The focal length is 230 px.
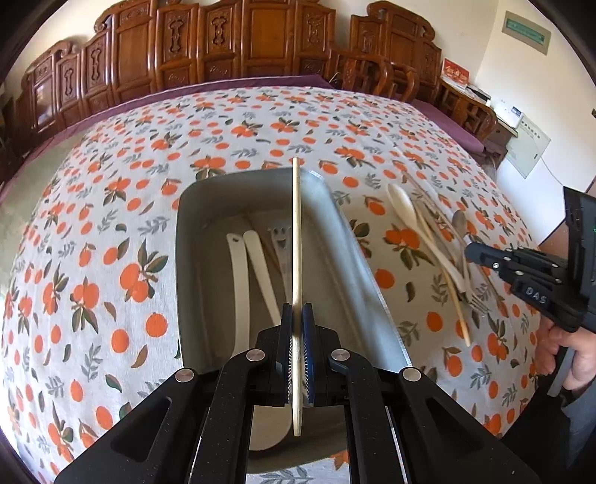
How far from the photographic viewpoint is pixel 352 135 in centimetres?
36.0

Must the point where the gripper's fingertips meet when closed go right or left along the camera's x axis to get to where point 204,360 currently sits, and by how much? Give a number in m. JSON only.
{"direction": "left", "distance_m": 0.064}

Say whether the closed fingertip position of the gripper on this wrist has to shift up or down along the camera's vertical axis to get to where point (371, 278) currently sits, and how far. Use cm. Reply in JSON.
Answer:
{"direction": "up", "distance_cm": 1.9}

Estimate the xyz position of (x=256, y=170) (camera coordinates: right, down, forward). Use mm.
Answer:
(-36, -72, 187)

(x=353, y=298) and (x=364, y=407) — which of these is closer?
(x=364, y=407)

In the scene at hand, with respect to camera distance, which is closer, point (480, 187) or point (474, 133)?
point (480, 187)

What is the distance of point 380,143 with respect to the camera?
1.177 feet

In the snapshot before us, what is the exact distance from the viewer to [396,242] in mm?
233

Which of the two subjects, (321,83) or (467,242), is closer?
(467,242)

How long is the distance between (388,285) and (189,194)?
194 millimetres

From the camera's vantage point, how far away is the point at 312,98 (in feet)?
1.507

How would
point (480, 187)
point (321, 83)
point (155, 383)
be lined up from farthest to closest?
point (321, 83), point (480, 187), point (155, 383)

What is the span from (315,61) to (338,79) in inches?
8.14

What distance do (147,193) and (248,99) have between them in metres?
0.335

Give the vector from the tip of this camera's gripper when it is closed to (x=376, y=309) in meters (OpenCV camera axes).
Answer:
(0.052, 0.002, 0.010)

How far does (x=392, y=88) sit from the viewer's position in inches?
28.09

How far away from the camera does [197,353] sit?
0.126 m

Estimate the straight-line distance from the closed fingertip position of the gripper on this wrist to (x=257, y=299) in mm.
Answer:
59

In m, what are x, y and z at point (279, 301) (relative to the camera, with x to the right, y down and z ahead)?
(-0.014, 0.038, 0.179)

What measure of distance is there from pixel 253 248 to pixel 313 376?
0.138m

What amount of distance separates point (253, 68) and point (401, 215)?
3.721 feet

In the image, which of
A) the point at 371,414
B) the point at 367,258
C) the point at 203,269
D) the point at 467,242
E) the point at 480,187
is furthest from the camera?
the point at 480,187

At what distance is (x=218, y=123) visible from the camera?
341mm

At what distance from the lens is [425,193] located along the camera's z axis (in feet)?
0.969

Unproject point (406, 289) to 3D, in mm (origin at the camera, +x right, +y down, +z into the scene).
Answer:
(105, 35, 202)

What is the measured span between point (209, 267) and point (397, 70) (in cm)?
98.3

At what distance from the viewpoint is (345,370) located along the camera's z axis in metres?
0.072
